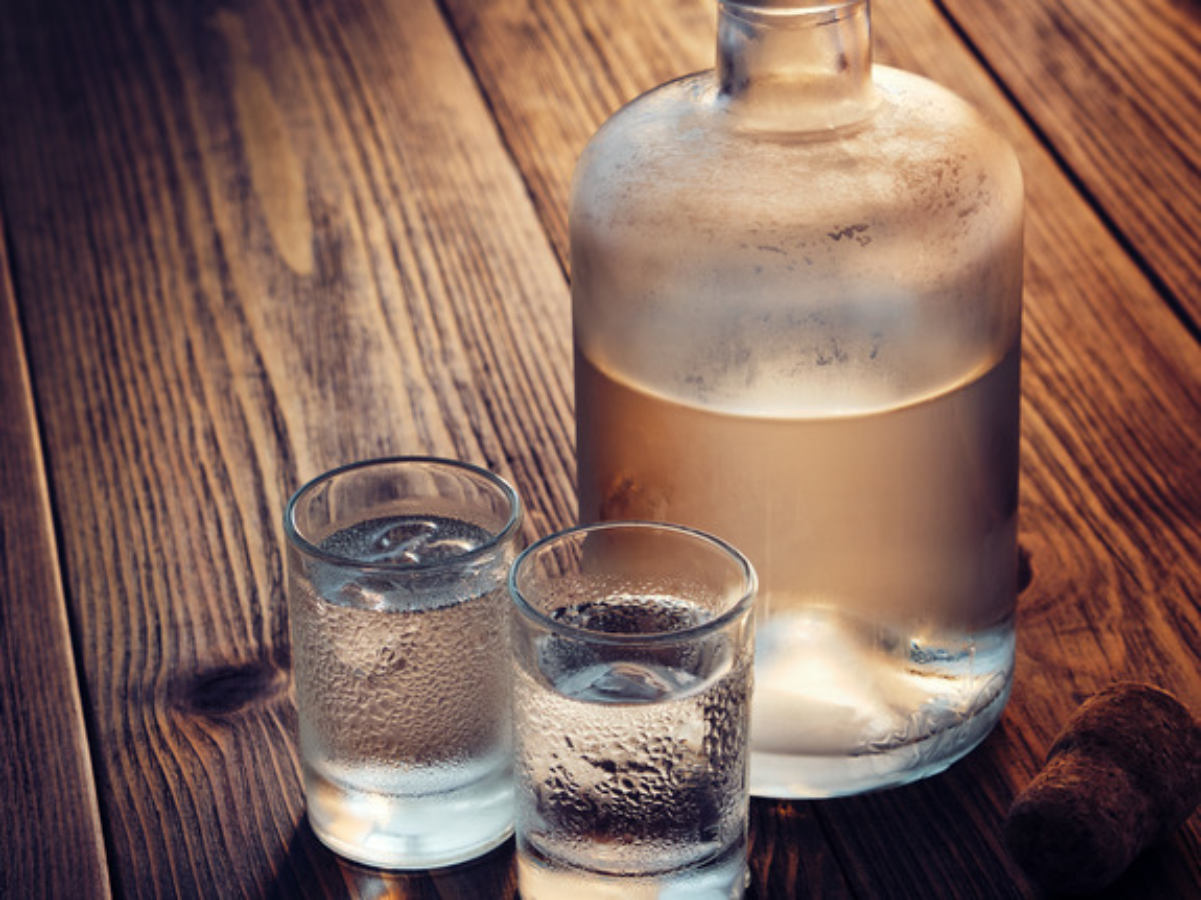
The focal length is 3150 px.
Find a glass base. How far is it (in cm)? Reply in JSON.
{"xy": [412, 821], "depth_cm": 62.8}
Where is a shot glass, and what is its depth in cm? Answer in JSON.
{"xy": [402, 658], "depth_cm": 61.2}
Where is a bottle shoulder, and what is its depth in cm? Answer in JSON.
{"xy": [784, 161], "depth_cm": 61.3}
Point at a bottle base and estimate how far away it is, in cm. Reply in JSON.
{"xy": [867, 706], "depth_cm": 64.2}
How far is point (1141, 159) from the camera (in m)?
0.874
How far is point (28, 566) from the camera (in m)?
0.742
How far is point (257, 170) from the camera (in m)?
0.922
